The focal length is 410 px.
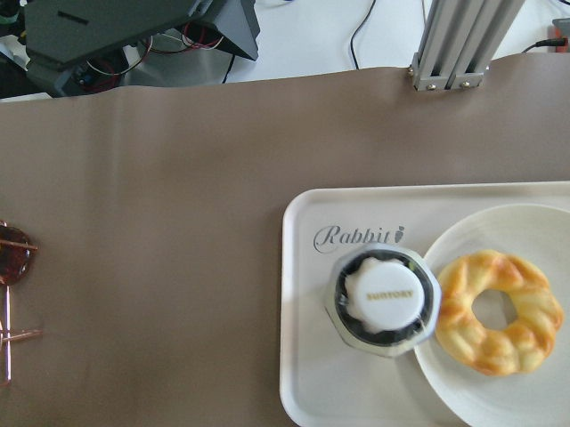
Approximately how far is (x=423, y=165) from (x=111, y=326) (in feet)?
1.161

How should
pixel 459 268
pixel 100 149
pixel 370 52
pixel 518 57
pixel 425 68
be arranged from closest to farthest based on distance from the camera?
1. pixel 459 268
2. pixel 425 68
3. pixel 518 57
4. pixel 100 149
5. pixel 370 52

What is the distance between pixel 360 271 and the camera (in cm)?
23.2

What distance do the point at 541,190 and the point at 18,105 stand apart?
1.921 ft

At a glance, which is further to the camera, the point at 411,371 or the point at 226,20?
the point at 226,20

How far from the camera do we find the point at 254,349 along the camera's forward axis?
0.393 meters

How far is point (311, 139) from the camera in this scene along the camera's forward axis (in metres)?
0.435

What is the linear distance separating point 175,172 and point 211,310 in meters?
0.155

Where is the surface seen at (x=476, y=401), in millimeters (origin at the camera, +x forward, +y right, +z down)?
(348, 161, 161)

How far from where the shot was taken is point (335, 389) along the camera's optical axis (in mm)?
372

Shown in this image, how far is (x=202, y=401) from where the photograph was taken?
388 mm

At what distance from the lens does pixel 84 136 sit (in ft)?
1.565

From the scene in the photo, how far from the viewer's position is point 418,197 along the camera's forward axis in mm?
402

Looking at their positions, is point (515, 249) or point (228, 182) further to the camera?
point (228, 182)

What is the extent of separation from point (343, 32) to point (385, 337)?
47.2 cm

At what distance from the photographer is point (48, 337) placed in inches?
16.74

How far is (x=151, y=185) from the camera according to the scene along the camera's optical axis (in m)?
0.450

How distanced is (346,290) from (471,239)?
195 millimetres

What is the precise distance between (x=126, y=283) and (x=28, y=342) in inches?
4.77

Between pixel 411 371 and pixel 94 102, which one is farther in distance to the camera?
pixel 94 102

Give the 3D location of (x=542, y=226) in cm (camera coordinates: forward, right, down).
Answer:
(36.6, 22.9, 1.3)

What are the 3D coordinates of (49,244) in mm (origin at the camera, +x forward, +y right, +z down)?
(450, -259, 35)

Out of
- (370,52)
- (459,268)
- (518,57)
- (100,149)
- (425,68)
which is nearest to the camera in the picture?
(459,268)
